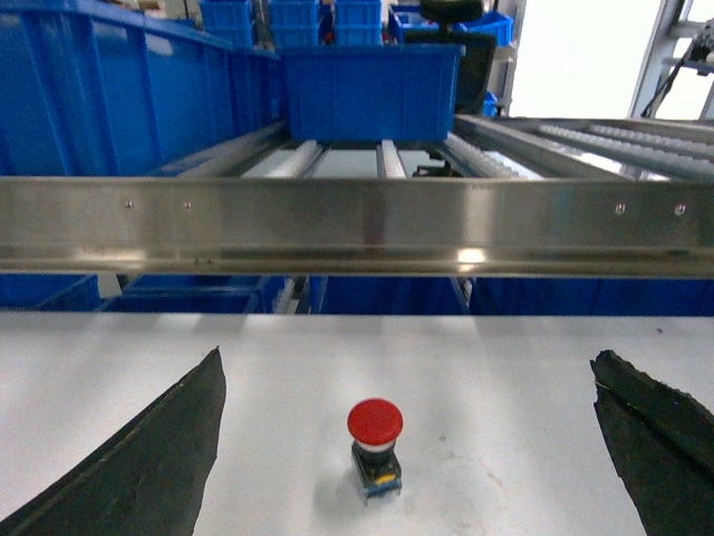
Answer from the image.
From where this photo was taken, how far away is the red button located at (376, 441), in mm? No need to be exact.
Approximately 296 millimetres

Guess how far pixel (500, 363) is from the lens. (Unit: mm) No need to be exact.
Approximately 461 millimetres

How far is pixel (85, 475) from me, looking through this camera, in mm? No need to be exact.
Approximately 69 millimetres

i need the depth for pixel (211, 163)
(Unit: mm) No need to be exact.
Approximately 538 millimetres

